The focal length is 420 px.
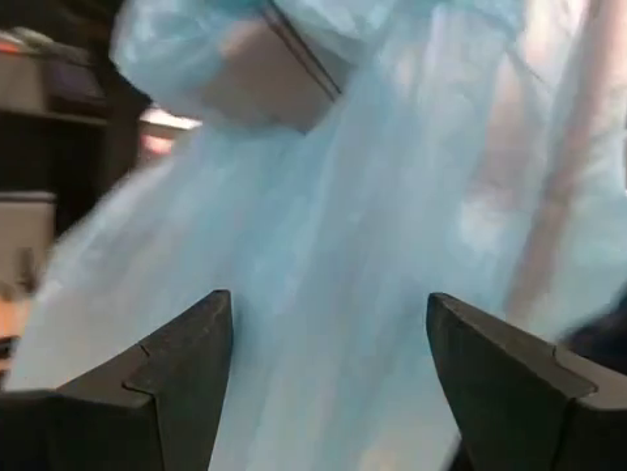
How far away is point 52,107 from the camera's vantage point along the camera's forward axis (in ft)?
2.317

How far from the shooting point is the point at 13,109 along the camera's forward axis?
0.658 m

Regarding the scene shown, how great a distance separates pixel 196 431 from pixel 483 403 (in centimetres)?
5.4

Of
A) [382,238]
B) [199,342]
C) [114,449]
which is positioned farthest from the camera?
[382,238]

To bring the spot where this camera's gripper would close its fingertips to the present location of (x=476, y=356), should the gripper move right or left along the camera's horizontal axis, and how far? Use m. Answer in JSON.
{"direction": "right", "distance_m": 0.025}

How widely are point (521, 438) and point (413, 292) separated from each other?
5.2 centimetres

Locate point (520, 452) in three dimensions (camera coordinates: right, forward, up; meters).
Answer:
(0.035, 0.072, -0.036)

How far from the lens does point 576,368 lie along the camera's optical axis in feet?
0.223

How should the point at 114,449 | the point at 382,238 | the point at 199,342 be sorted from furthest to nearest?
the point at 382,238 → the point at 199,342 → the point at 114,449

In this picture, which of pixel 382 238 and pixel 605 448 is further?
pixel 382 238

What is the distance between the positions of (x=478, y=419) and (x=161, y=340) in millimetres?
63

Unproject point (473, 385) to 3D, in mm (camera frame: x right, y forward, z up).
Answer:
(32, 85, -30)

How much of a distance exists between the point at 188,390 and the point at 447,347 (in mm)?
57

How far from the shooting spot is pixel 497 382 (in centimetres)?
7.7

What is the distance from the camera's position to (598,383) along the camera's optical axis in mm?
63

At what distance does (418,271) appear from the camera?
0.119m

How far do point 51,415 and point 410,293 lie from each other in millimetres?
97

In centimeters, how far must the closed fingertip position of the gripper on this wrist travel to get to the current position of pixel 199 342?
4.4

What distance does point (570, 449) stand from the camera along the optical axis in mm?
61

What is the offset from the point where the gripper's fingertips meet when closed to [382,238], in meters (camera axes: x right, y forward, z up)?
(0.012, 0.009, 0.019)

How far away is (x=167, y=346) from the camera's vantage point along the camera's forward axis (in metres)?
0.073

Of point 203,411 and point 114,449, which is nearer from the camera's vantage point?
point 114,449

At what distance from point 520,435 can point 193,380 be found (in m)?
0.056

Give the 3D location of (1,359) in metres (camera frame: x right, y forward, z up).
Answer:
(-0.386, 0.505, -0.153)

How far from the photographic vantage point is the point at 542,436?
66 mm

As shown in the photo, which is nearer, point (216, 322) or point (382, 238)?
point (216, 322)
